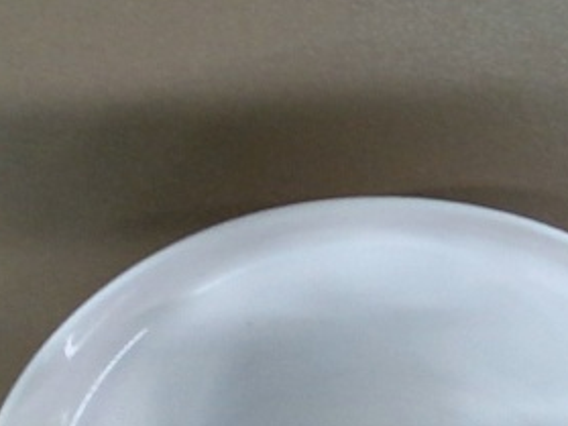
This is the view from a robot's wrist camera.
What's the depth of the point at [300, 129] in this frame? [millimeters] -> 168 mm.
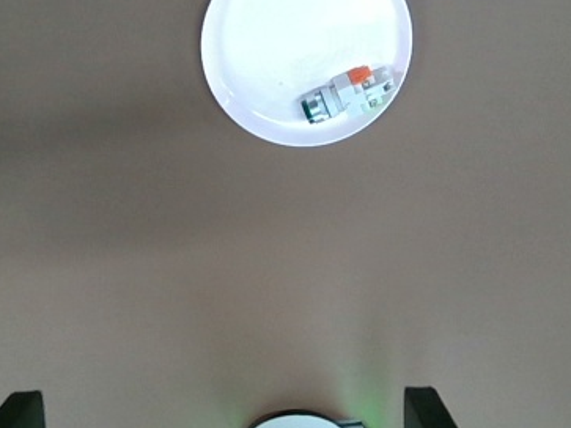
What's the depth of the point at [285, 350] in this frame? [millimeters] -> 719 mm.
